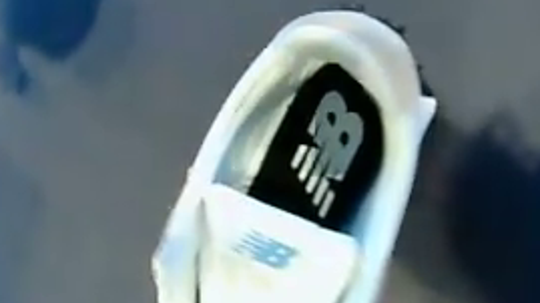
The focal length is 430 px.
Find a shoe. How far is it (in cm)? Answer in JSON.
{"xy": [290, 237], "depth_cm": 16.3}
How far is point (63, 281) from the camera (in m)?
0.29
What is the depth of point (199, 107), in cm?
26.2
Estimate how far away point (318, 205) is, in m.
0.22
